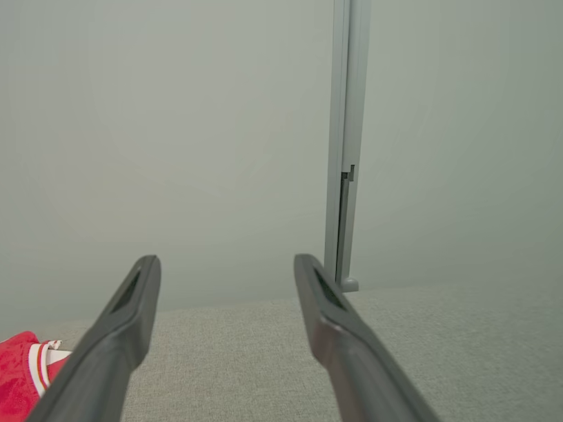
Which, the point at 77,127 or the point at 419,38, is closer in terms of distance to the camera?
the point at 77,127

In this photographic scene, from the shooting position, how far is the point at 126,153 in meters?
0.617

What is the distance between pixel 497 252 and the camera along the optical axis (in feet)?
2.874

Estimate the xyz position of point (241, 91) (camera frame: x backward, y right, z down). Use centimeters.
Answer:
(-64.3, -7.6, -22.1)

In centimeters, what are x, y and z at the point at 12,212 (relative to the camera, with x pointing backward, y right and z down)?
(-58.8, -51.4, 0.0)

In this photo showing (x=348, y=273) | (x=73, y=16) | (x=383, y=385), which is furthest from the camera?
(x=348, y=273)

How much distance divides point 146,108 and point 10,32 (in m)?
0.247

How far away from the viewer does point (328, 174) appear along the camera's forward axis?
0.728 metres

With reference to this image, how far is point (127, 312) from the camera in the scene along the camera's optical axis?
0.075 m

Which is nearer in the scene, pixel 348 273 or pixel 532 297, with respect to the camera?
pixel 532 297

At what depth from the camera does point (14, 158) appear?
1.861 feet

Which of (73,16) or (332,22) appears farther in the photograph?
(332,22)

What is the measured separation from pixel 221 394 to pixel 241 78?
1.758ft

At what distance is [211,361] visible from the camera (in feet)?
1.095

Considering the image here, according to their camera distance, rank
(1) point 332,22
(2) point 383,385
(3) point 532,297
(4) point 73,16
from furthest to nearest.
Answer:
(1) point 332,22 → (4) point 73,16 → (3) point 532,297 → (2) point 383,385

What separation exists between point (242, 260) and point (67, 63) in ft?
1.611

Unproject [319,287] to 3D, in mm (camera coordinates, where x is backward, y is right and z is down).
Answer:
(-91, 10, 20)

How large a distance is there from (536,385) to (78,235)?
71.4 cm

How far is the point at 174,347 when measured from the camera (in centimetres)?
36.0

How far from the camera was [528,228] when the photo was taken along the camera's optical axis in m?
0.871

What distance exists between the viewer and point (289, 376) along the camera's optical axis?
31.6 centimetres

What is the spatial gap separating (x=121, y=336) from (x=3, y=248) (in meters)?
0.738

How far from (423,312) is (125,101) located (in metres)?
0.581
